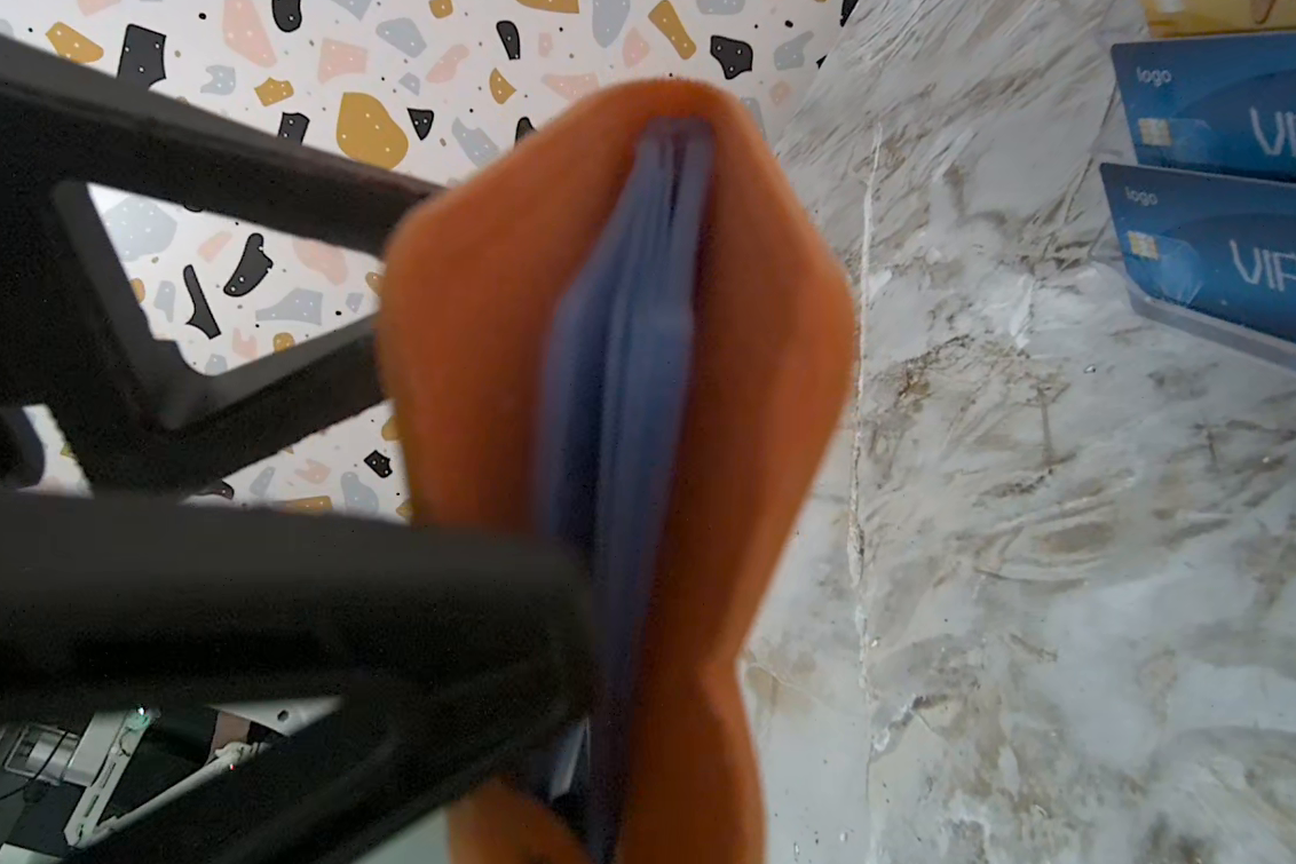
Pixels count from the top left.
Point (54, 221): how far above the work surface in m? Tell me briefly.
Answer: Measured up from the work surface, point (54, 221) is at 0.265 m.
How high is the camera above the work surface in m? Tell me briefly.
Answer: The camera is 0.226 m above the work surface.
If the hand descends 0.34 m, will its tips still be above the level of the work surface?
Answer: No
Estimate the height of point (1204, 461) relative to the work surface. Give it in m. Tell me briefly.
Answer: Relative to the work surface, the height of point (1204, 461) is 0.000 m.
